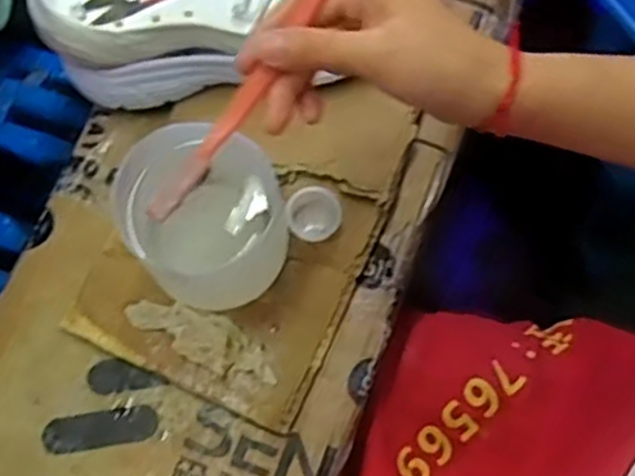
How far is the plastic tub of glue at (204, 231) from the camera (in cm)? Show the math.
Edges: (200, 121), (200, 309)
Real span ~ 11.6 cm
Apparent span = 309 - 121 = 188 px
Focal length ~ 750 px
Distance from the camera = focal length * real span / apparent span = 750 * 11.6 / 188 = 46.3 cm
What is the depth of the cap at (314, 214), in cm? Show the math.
Edges: (313, 185), (313, 243)
Real span ~ 3.9 cm
Apparent span = 243 - 185 = 58 px
Distance from the camera = focal length * real span / apparent span = 750 * 3.9 / 58 = 50.4 cm
